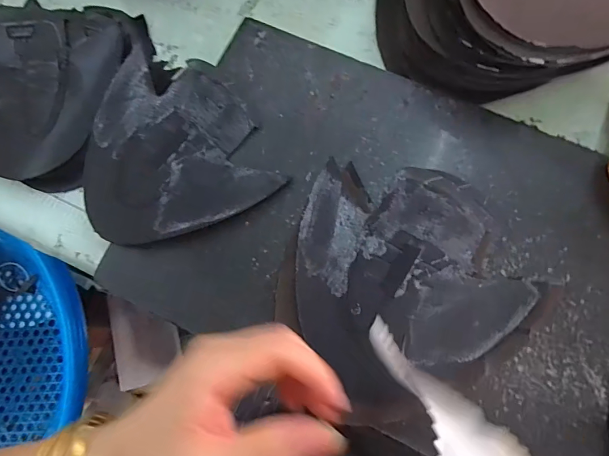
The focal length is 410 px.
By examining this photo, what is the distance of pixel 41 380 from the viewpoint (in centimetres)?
61.2

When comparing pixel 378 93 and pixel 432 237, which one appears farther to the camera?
pixel 378 93

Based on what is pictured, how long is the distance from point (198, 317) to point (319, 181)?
156 mm

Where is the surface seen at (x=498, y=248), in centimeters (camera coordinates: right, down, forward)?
(16.4, 1.8, 35.3)

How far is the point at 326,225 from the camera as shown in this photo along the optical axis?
1.156 ft

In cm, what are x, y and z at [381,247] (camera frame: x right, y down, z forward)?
(6.4, 1.7, 34.7)

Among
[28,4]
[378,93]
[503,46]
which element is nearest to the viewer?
[503,46]

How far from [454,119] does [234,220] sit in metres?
0.22

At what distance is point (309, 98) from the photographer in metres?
0.40

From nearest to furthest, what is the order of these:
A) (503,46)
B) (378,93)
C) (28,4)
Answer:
(503,46) → (378,93) → (28,4)

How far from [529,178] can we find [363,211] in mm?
153

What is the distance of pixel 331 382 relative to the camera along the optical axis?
0.20 meters

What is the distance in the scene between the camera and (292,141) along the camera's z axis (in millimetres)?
387

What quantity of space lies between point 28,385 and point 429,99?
0.69 metres

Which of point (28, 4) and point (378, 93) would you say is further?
point (28, 4)

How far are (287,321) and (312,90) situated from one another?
218mm

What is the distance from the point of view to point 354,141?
388 mm

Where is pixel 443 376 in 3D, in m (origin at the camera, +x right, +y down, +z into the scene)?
(0.107, 0.115, 0.317)

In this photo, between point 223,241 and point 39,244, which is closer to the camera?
point 223,241

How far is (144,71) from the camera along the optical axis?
16.01 inches

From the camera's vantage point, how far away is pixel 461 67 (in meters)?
0.38

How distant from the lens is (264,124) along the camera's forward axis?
39.2 cm

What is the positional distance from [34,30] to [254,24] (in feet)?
0.75
